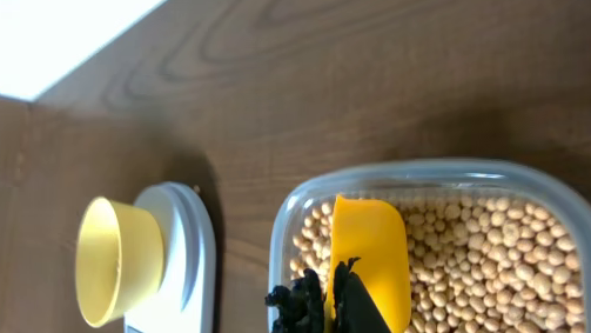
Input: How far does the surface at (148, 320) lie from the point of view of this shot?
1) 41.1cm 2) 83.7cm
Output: 1) 41.1cm
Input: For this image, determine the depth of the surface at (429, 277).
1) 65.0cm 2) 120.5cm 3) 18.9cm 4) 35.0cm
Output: 3) 18.9cm
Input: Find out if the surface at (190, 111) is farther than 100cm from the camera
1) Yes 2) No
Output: 2) No
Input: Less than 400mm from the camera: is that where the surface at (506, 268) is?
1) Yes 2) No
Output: 1) Yes
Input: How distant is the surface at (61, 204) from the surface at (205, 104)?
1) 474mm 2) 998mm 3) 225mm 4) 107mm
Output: 1) 474mm
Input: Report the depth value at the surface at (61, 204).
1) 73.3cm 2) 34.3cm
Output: 1) 73.3cm
